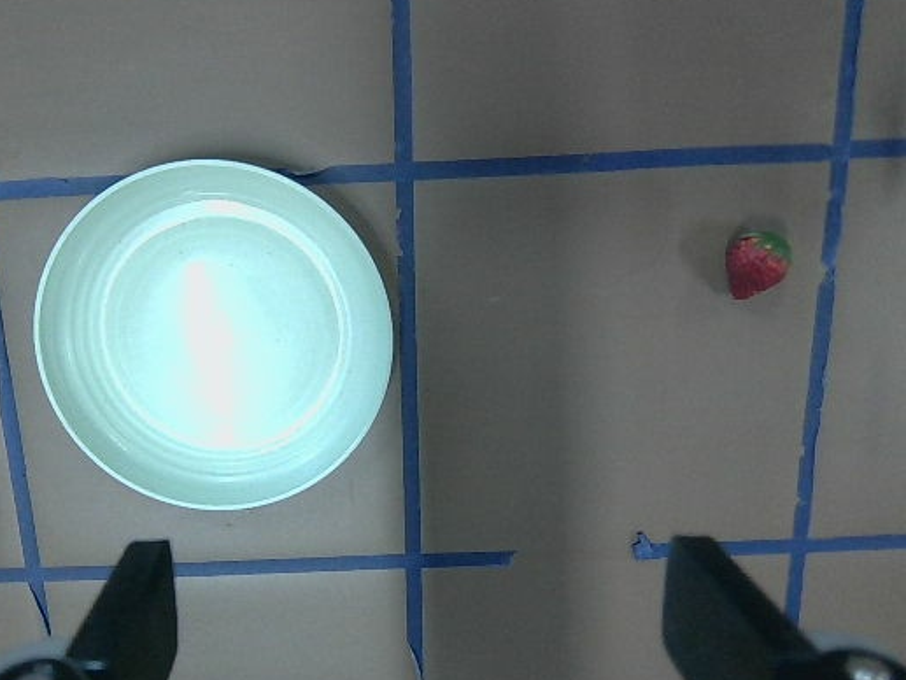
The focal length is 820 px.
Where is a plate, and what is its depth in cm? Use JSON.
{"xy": [214, 321], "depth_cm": 46.6}
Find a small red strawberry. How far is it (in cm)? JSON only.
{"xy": [759, 256], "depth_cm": 43.6}
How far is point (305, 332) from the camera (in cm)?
46.7
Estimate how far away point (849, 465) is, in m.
0.497
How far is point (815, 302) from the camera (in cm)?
47.0
